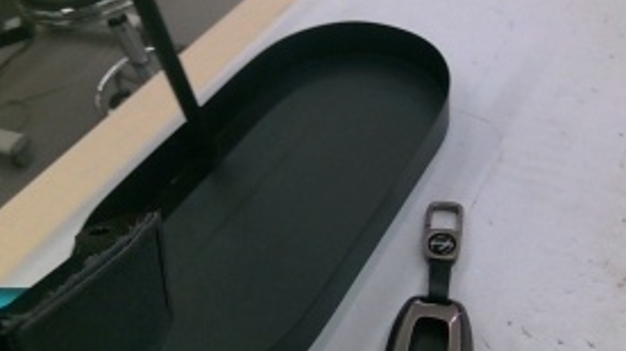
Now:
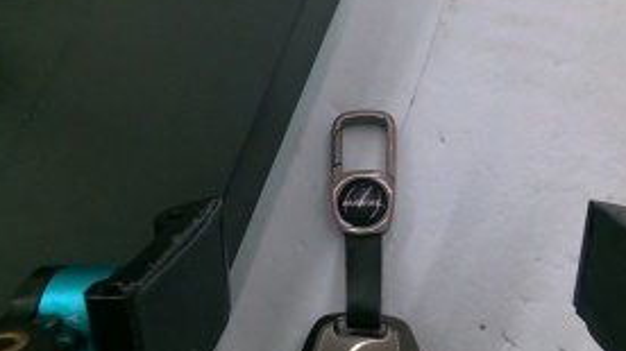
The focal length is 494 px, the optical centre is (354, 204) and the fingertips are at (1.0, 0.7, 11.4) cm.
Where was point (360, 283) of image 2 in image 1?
[437, 283]
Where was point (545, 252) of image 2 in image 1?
[550, 286]
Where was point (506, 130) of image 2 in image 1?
[529, 221]
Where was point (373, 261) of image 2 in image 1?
[445, 273]
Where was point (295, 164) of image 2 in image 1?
[403, 227]
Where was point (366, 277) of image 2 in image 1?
[441, 280]
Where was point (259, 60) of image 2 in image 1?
[389, 174]
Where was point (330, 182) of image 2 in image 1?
[423, 235]
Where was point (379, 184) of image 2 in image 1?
[452, 236]
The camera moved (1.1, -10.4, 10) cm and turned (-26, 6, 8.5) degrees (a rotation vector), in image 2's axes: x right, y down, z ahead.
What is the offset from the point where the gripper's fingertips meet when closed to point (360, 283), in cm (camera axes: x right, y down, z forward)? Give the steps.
In image 1: (437, 283)
Lens distortion: small
Without the rotation = (437, 283) rotated by (26, -6, -8.5) degrees = (380, 45)
Parallax in y = 45 - 283 = -238 px
Pixels from centre = 45 - 204 = -159 px
Depth = (focal length · move down - pixels from centre · move ahead) / parallax = (494 · (-10.4) - (-159) · 10) / (-238) = (-5137.6 - (-1590)) / (-238) = -3547.6 / (-238) = 14.9 cm
Right of the camera = (x - centre x) · depth / focal length = (360 - 354) · 14.9 / 494 = 0.2 cm
Down from the camera = (y - centre y) · depth / focal length = (283 - 204) · 14.9 / 494 = 2.4 cm
From the fingertips = (right, down, depth) - fingertips = (0.2, 2.4, 14.9) - (1.0, 0.7, 11.4) = (-0.8, 1.7, 3.5) cm
Between the fingers? no
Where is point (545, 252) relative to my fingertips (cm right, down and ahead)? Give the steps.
In image 1: (550, 286)
Lens distortion: small
Without the rotation = (550, 286) rotated by (26, -6, -8.5) degrees = (491, 32)
Parallax in y = 32 - 252 = -220 px
Pixels from centre = 32 - 204 = -172 px
Depth = (focal length · move down - pixels from centre · move ahead) / parallax = (494 · (-10.4) - (-172) · 10) / (-220) = (-5137.6 - (-1720)) / (-220) = -3417.6 / (-220) = 15.5 cm
Right of the camera = (x - centre x) · depth / focal length = (545 - 354) · 15.5 / 494 = 6.0 cm
Down from the camera = (y - centre y) · depth / focal length = (252 - 204) · 15.5 / 494 = 1.5 cm
From the fingertips = (right, down, depth) - fingertips = (6.0, 1.5, 15.5) - (1.0, 0.7, 11.4) = (5.0, 0.8, 4.1) cm
Between the fingers? no
